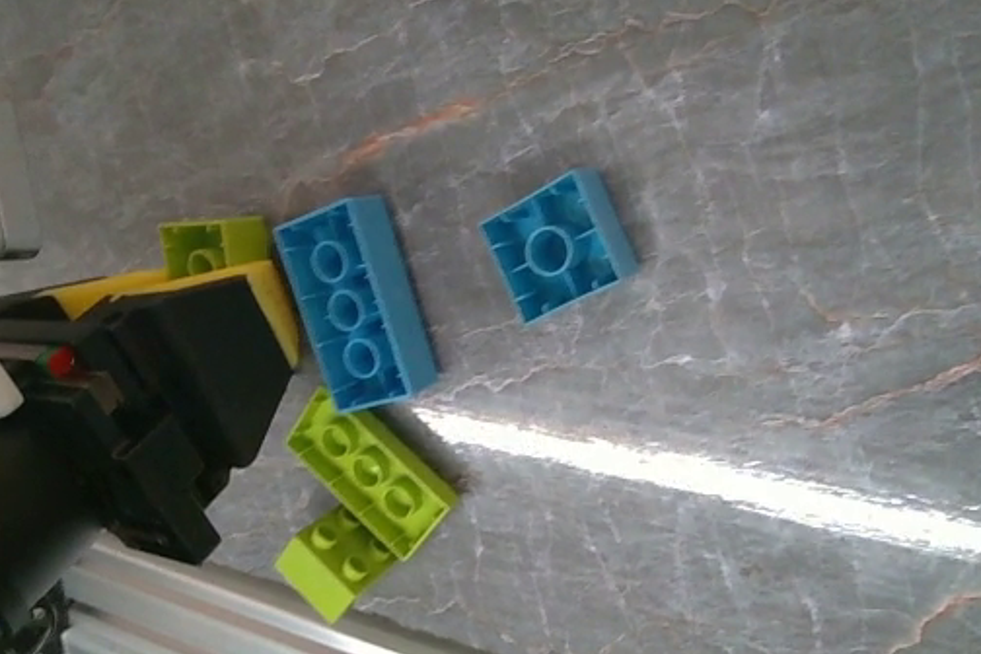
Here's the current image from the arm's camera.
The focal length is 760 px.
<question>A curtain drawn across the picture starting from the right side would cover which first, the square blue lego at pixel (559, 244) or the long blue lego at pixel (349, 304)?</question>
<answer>the square blue lego</answer>
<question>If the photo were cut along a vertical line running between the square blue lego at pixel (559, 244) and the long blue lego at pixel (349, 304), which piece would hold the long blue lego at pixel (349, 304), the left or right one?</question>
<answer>left</answer>
